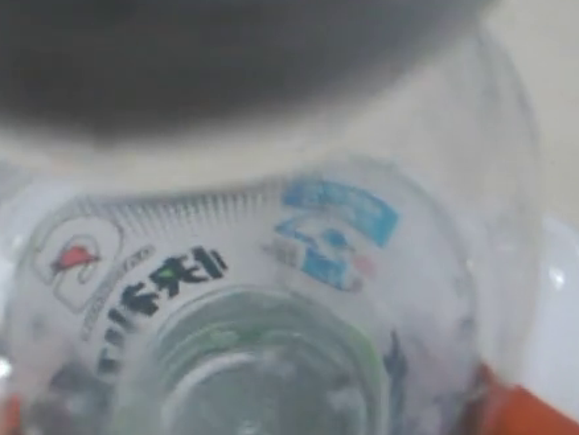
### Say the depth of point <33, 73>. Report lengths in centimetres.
29.7cm

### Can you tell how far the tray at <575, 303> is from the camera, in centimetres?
23.4cm

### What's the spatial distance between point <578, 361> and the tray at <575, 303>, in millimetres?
21mm

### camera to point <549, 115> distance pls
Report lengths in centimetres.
28.4cm

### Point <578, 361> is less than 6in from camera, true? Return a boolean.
False

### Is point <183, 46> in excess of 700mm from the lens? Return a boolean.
False

